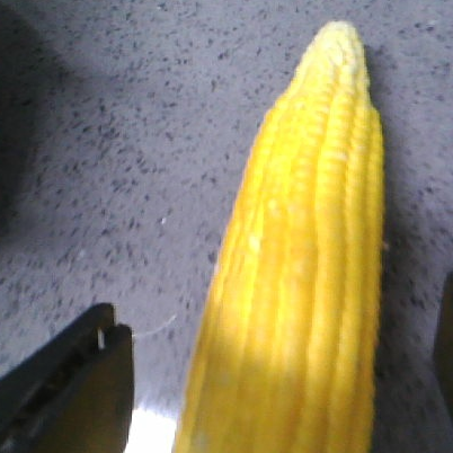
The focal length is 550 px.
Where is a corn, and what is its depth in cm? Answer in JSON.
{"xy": [302, 268], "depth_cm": 14.5}
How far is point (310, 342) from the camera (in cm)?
13.9
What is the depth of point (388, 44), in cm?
21.4
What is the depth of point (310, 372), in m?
0.136
